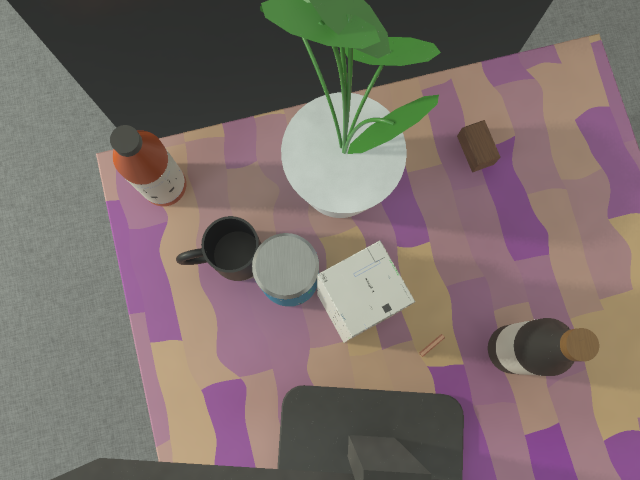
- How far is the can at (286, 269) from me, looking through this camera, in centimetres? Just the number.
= 75.6
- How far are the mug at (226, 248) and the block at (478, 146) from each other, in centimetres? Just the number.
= 34.0
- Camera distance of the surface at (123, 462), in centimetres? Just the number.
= 68.3
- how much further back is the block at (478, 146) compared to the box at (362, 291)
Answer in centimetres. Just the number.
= 20.3
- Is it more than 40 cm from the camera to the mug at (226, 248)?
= yes
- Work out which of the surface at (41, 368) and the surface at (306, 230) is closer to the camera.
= surface at (306, 230)
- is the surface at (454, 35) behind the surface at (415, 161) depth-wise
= yes
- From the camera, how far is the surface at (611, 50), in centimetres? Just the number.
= 182.2
